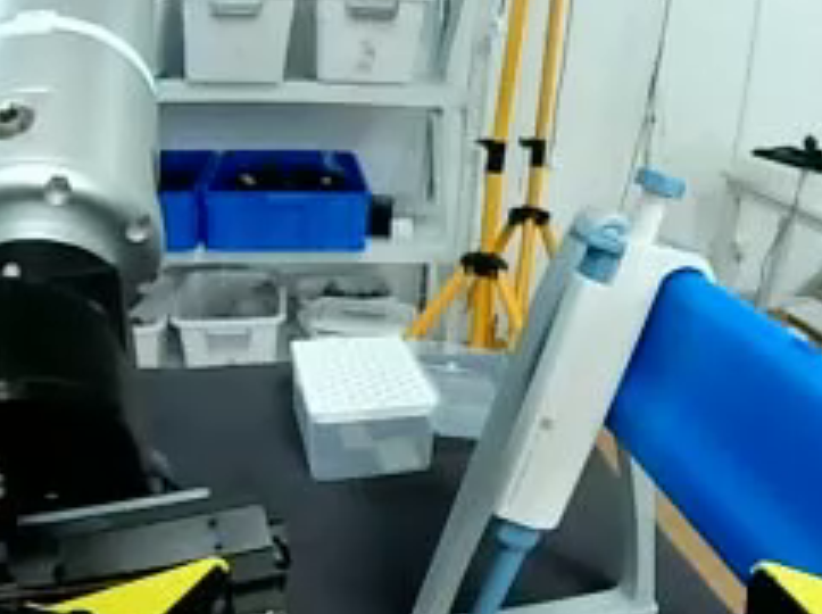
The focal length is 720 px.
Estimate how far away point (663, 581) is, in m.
0.477
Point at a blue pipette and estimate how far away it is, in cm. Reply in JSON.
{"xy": [571, 397], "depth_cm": 26.2}
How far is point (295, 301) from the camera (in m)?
2.136
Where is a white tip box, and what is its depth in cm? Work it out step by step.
Position in the image: (370, 404)
Edges: (296, 409), (439, 403)
Span in pixels = √((439 − 296)² + (409 − 403)²) = 143 px
Real span ≈ 11.2 cm
Depth = focal length × real span ÷ span in pixels = 720 × 11.2 ÷ 143 = 56.4 cm
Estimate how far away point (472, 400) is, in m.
0.638
